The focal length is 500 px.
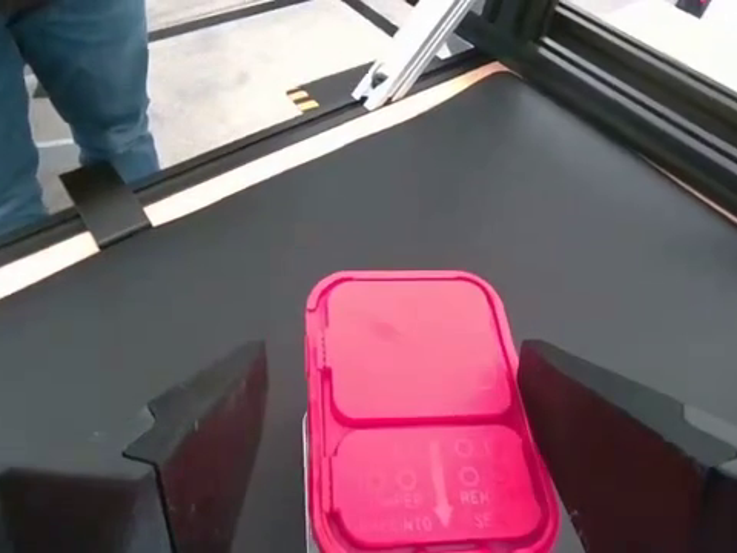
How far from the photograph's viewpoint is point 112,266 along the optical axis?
0.21 m

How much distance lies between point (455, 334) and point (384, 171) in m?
0.17

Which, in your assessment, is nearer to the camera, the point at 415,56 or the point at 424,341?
the point at 424,341

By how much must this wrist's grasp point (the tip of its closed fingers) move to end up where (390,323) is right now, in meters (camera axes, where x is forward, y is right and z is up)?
(0.002, -0.001, 0.009)

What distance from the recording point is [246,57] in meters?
1.76

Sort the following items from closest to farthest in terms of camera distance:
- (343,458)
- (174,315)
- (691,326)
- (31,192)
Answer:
(343,458)
(174,315)
(691,326)
(31,192)

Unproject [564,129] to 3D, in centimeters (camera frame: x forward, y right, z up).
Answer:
(30.2, 11.7, 8.8)

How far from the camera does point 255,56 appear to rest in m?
1.77

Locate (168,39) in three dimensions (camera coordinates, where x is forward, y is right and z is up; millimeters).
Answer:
(1787, -735, 870)

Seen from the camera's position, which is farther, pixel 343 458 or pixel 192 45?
pixel 192 45

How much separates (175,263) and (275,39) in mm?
1878

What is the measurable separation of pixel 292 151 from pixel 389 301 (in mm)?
177

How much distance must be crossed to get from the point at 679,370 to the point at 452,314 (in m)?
0.15

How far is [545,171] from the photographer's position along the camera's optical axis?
0.28 m

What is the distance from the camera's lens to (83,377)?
18.0 cm

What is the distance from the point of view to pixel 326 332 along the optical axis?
10.8 cm

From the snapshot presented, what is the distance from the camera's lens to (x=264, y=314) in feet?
0.67

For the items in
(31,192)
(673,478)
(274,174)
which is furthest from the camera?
(31,192)

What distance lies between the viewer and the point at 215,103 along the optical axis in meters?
1.58

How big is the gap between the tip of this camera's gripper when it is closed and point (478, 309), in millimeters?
24

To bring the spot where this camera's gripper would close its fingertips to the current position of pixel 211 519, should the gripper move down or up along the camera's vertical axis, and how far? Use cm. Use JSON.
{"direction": "down", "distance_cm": 2.0}

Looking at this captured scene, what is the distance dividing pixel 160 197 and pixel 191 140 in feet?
4.42

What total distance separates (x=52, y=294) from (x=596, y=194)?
10.48 inches

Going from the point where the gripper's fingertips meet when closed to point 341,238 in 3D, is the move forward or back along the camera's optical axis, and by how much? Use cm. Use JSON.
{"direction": "forward", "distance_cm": 12.4}

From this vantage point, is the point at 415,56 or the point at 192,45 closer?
the point at 415,56

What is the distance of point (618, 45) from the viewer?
328 millimetres

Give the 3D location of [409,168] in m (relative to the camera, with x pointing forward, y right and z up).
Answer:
(0.268, 0.022, 0.058)
